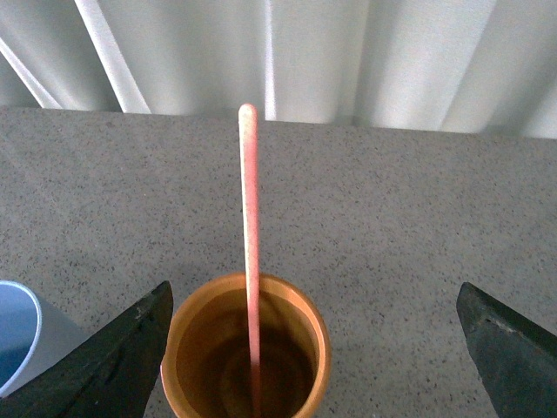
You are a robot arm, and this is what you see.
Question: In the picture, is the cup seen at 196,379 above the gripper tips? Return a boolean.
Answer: False

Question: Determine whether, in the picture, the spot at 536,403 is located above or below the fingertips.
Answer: Below

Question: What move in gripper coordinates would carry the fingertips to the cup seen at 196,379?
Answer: Left 0.055 m, then down 0.108 m, then forward 0.045 m

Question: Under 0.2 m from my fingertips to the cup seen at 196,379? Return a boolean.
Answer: True

